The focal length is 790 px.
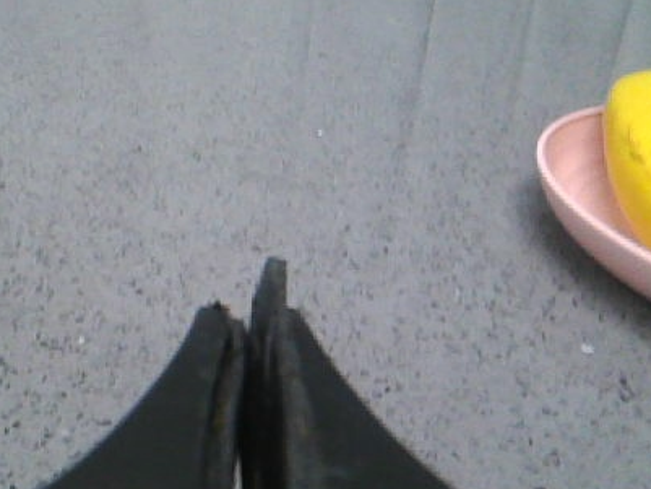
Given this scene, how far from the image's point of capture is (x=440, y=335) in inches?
10.22

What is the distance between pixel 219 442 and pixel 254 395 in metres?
0.026

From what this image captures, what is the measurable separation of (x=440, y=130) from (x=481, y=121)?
0.100ft

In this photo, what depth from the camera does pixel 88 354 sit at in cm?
23.2

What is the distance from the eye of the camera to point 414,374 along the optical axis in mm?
242

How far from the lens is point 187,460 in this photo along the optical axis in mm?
76

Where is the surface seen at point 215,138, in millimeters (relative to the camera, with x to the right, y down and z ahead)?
(-53, -51, 380)

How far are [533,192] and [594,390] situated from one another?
133 millimetres

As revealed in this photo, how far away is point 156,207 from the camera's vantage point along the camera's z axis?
1.031 ft

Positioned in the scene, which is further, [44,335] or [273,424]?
[44,335]

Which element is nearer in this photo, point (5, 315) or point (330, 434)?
point (330, 434)

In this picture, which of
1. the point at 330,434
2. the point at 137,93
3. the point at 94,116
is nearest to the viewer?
the point at 330,434

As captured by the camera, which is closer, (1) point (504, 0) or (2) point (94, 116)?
(2) point (94, 116)

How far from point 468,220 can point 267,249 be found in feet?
0.289

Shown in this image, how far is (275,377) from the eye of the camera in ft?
0.328

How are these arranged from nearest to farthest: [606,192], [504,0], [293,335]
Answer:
[293,335] → [606,192] → [504,0]

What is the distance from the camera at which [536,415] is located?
233 mm

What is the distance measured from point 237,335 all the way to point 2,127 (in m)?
0.294

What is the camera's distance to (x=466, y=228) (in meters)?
0.324

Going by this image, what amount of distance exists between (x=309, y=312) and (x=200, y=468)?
18.8 cm

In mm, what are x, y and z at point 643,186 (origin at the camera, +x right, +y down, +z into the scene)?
(114, -22, 298)

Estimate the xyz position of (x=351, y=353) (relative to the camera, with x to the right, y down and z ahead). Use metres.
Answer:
(0.008, 0.033, 0.247)

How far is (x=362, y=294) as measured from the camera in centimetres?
27.5
